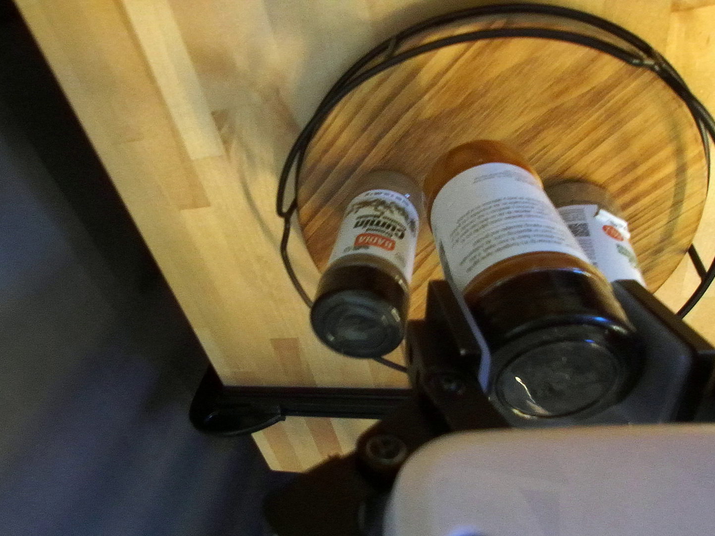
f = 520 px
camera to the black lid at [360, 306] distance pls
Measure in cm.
22.9 cm.
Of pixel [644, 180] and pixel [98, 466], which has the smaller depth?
Pixel [644, 180].
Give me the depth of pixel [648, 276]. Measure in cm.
32.1 cm.
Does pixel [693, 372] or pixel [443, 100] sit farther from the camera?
Pixel [443, 100].
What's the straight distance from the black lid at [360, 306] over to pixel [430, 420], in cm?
12.1 cm.
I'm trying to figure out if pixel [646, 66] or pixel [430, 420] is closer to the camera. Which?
Pixel [430, 420].
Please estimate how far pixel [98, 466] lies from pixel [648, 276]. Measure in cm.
53.4 cm.
